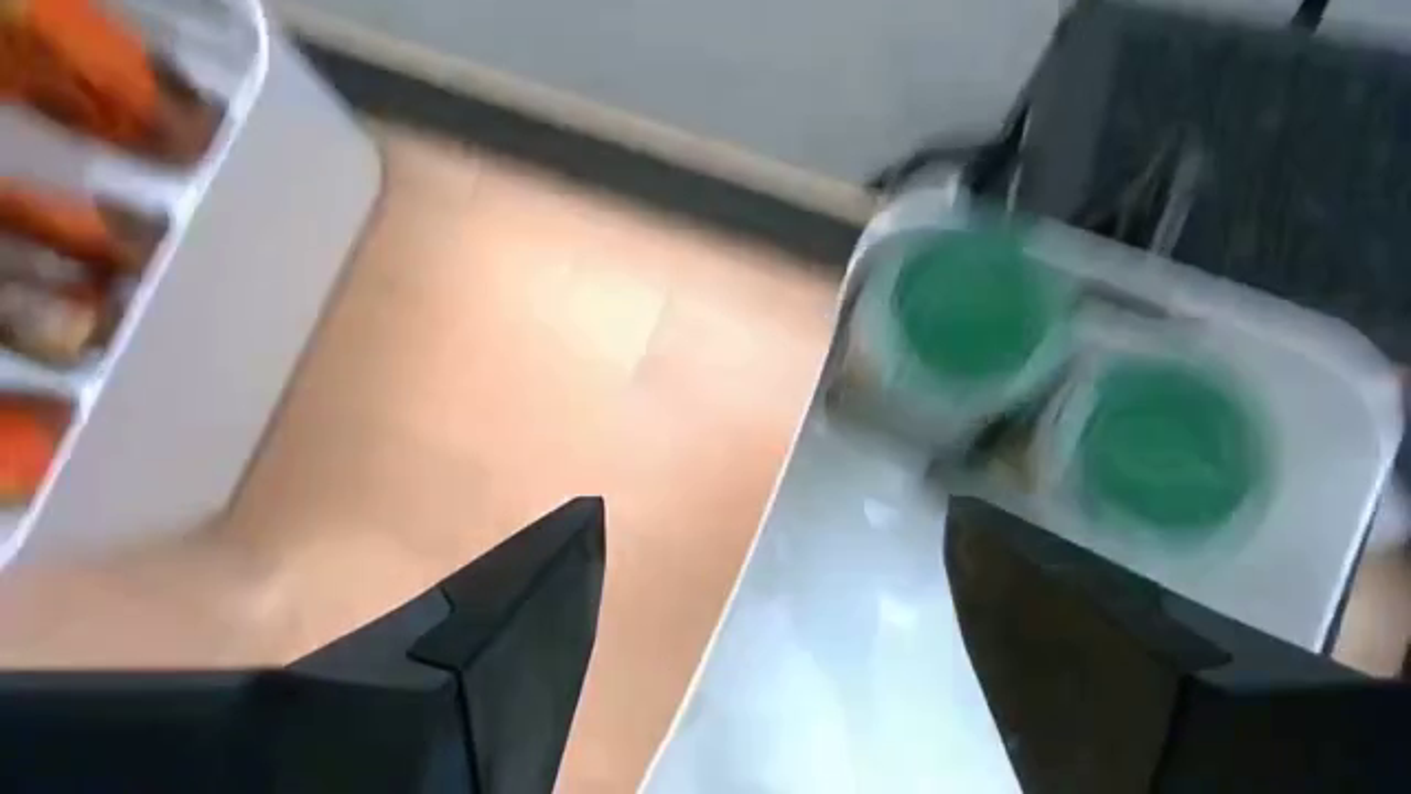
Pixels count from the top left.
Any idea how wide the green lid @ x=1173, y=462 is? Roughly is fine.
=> Approx. 4 centimetres
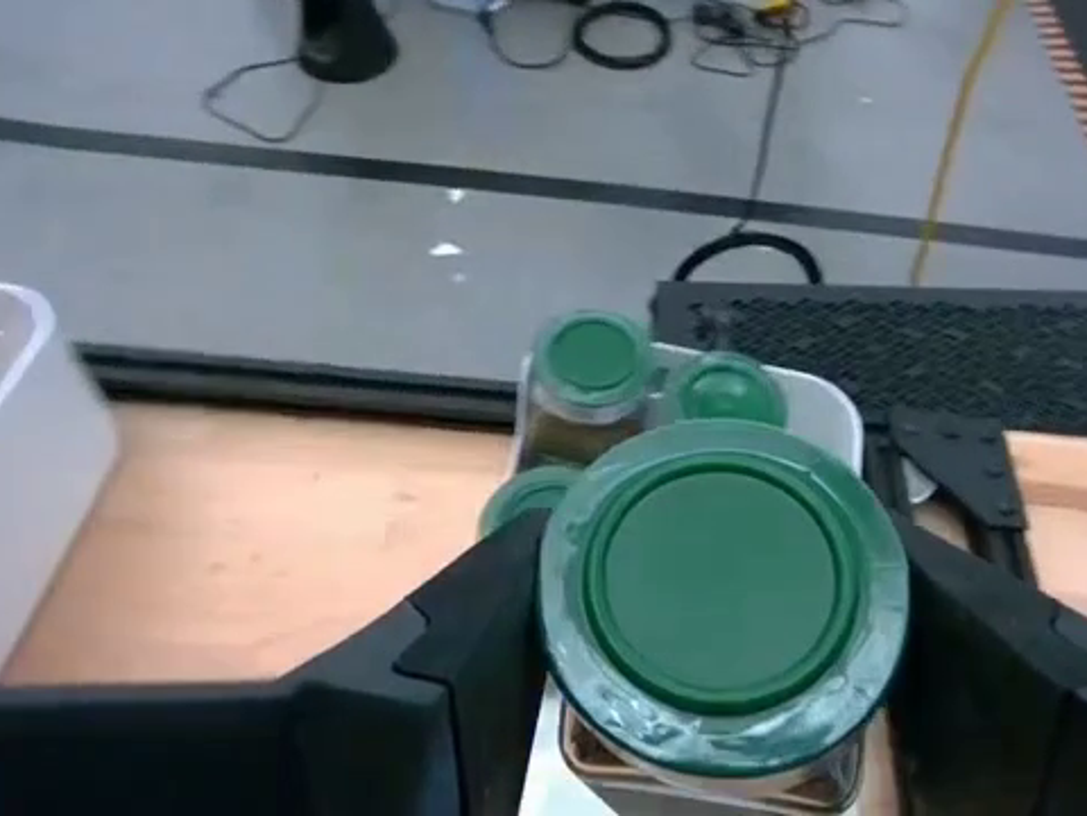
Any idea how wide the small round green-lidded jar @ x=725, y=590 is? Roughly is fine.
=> Approx. 4 centimetres
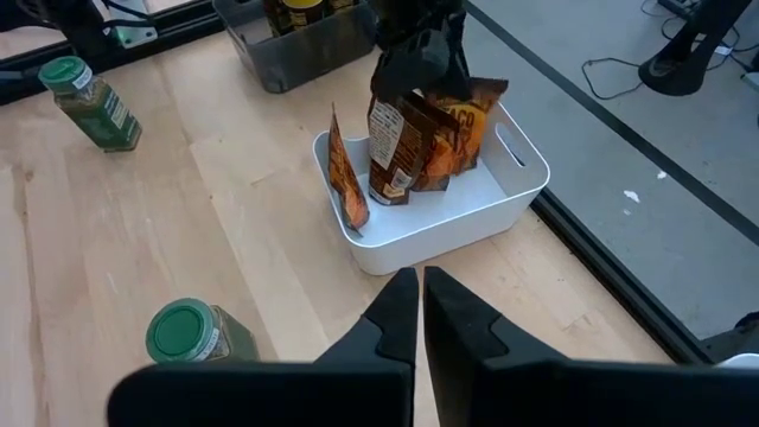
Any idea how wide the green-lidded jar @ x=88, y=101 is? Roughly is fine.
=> Approx. 5 centimetres
